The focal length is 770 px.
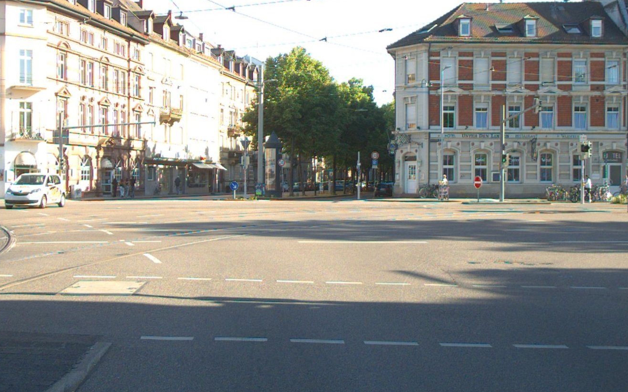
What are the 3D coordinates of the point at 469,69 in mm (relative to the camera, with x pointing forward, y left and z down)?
(58539, -11732, -9136)

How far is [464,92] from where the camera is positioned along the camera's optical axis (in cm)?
5853

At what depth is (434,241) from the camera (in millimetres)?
17532

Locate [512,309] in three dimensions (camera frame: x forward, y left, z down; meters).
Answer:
(9.07, -2.28, 1.24)

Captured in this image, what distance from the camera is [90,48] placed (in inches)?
2545

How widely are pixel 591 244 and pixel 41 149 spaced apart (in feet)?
159

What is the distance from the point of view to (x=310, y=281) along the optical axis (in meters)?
10.8

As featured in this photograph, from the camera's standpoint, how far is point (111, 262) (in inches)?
479

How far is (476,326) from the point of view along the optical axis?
26.3 ft

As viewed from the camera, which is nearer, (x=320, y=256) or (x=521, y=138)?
(x=320, y=256)

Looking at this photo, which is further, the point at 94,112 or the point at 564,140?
the point at 94,112

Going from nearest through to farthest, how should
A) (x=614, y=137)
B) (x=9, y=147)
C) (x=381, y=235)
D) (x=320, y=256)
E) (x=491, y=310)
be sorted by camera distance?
(x=491, y=310)
(x=320, y=256)
(x=381, y=235)
(x=9, y=147)
(x=614, y=137)

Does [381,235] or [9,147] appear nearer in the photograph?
[381,235]

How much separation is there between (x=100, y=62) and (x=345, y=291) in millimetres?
60782

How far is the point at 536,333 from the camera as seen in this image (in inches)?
305

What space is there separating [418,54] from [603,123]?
1475cm

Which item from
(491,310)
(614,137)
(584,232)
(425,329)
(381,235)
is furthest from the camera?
(614,137)

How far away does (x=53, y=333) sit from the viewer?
688 centimetres

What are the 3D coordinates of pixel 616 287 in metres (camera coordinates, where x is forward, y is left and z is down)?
(11.13, -4.25, 1.22)

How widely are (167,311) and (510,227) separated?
15180 millimetres

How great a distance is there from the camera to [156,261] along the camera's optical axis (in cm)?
1252

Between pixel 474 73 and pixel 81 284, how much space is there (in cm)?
5200

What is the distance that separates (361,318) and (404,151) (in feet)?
171
